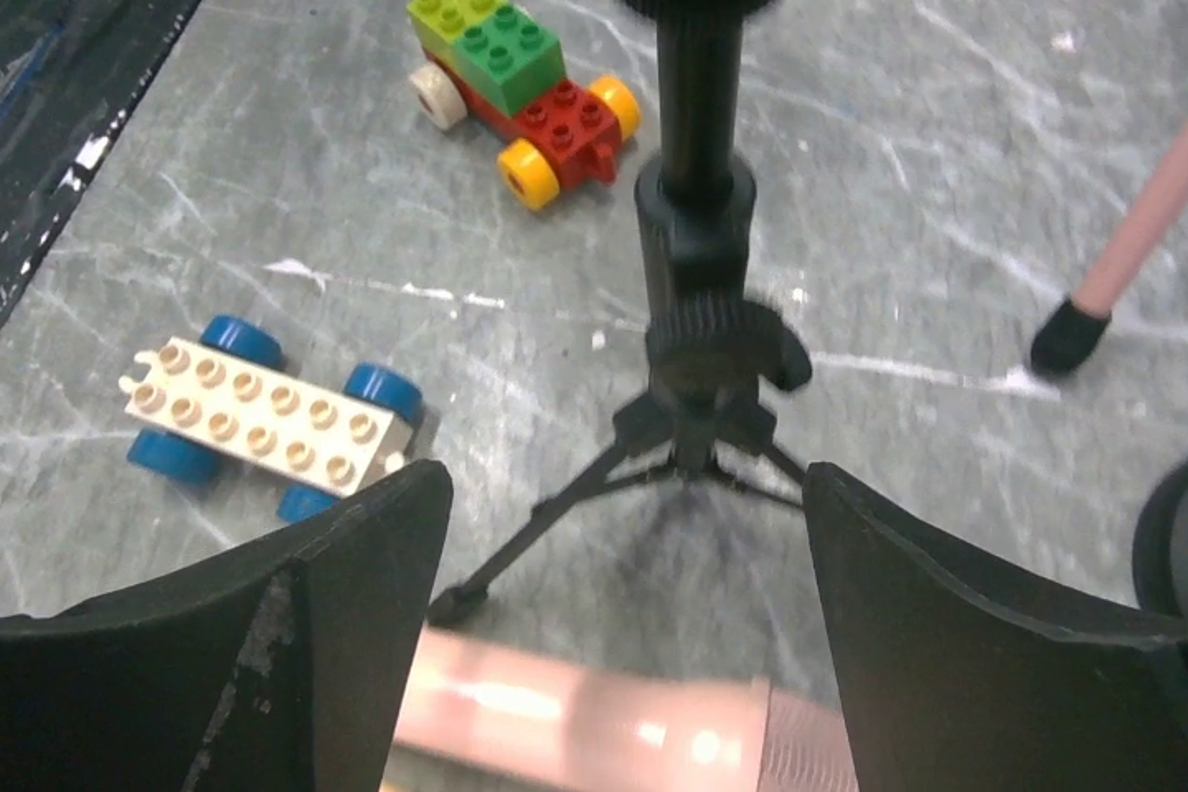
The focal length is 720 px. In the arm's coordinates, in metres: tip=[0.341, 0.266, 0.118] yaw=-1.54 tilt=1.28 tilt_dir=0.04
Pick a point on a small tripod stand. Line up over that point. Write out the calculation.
Small tripod stand: pixel (720, 342)
Where the gripper would land: (648, 570)
Error right in the image ≈ 0.019 m
Error up in the image ≈ 0.008 m
Image right, in the arm's axes = (cos(yaw), sin(yaw)) = (cos(-1.54), sin(-1.54)) = (0.031, -1.000)
Image up, in the arm's axes = (-sin(yaw), cos(yaw)) = (1.000, 0.031)
Move = error right × image right + error up × image up = 0.019 × (0.031, -1.000) + 0.008 × (1.000, 0.031) = (0.009, -0.019) m
Goal = tip + move = (0.341, 0.266) + (0.009, -0.019) = (0.350, 0.247) m
Length of the move = √(0.009² + (-0.019)²) = 0.021 m
Already lined up (within 0.02 m)? 0.021 ≥ 0.02, so no
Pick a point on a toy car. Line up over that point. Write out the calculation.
Toy car: pixel (492, 75)
Where the gripper would land: (648, 570)
Error right in the image ≈ -0.058 m
Error up in the image ≈ 0.183 m
Image right, in the arm's axes = (cos(yaw), sin(yaw)) = (cos(-1.54), sin(-1.54)) = (0.031, -1.000)
Image up, in the arm's axes = (-sin(yaw), cos(yaw)) = (1.000, 0.031)
Move = error right × image right + error up × image up = -0.058 × (0.031, -1.000) + 0.183 × (1.000, 0.031) = (0.181, 0.064) m
Goal = tip + move = (0.341, 0.266) + (0.181, 0.064) = (0.522, 0.330) m
Length of the move = √(0.181² + 0.064²) = 0.192 m
Already lined up (within 0.02 m)? 0.192 ≥ 0.02, so no
